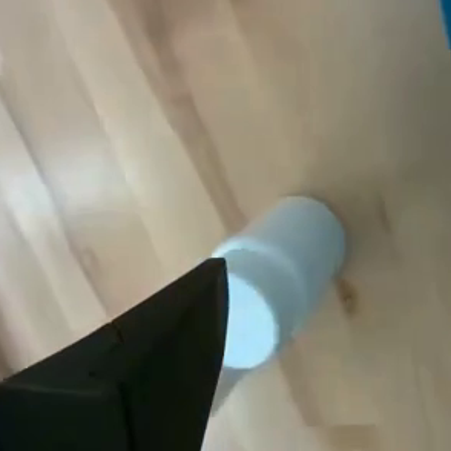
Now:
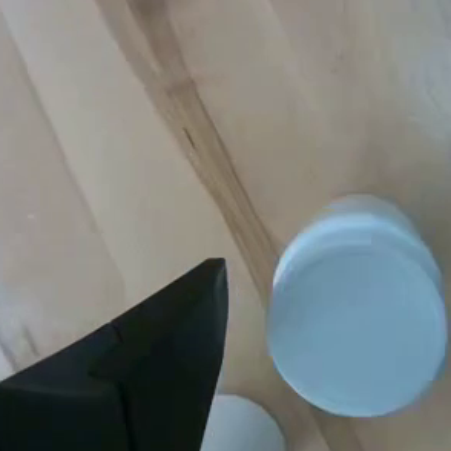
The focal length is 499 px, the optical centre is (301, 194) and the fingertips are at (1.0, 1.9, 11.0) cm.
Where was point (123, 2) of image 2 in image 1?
[140, 30]
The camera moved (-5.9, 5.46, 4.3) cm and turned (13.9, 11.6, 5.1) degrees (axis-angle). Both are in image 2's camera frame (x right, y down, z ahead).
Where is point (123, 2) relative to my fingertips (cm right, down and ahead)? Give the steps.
Match in image 1: (140, 30)
Lens distortion: small
Without the rotation = (140, 30) rotated by (-13.9, -11.6, -5.1) degrees = (20, 168)
Disparity in y = 168 - 2 = 166 px
Pixels from centre = 168 - 194 = -26 px
Depth = (focal length * move down - pixels from centre * move ahead) / disparity = (499 * 5.46 - (-26) * 4.3) / 166 = (2724.54 - (-111.8)) / 166 = 2836.34 / 166 = 17.1 cm
Right of the camera = (x - centre x) * depth / focal length = (123 - 301) * 17.1 / 499 = -6.1 cm
Down from the camera = (y - centre y) * depth / focal length = (2 - 194) * 17.1 / 499 = -6.6 cm
From the fingertips = (right, down, depth) - fingertips = (-6.1, -6.6, 17.1) - (1.0, 1.9, 11.0) = (-7.1, -8.5, 6.1) cm
Would the fingertips close on that exact spot? no
